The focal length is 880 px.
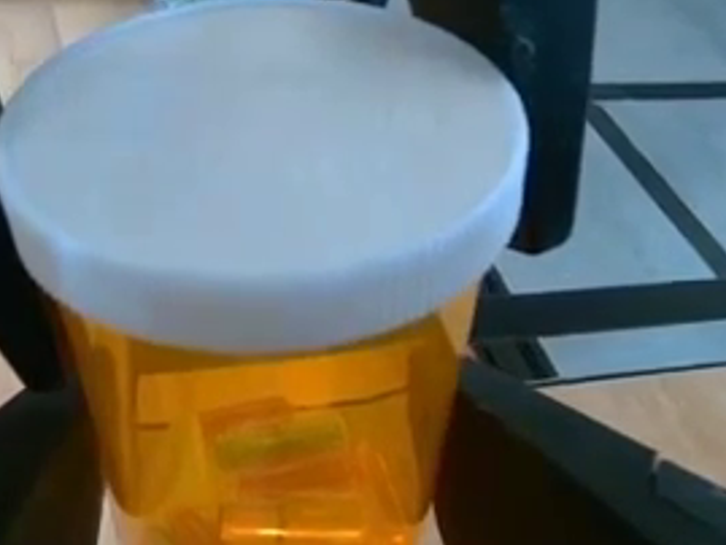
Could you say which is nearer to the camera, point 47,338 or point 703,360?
point 47,338

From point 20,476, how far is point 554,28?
0.222 feet

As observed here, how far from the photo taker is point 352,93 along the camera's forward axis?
8.7 cm

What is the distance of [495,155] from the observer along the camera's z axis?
0.081m

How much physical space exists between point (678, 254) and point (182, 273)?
75.54 inches

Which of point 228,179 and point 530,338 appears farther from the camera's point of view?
point 530,338

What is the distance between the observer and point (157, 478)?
8.9cm

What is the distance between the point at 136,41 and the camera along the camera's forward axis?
93 millimetres

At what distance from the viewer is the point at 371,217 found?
0.075 metres

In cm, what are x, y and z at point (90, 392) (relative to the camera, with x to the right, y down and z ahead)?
(-2.7, 1.2, 8.3)

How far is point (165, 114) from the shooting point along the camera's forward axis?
8.3cm

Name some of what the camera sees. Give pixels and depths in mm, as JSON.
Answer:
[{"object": "translucent orange medicine bottle", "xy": [263, 384], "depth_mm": 80}]

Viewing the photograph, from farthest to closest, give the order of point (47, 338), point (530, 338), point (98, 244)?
point (530, 338) > point (47, 338) > point (98, 244)

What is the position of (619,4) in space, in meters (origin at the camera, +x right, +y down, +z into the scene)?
(0.719, -0.778, 2.650)

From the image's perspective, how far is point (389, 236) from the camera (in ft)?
0.241

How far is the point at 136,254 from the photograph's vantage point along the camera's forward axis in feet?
0.229

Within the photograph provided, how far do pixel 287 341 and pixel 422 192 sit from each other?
0.058ft
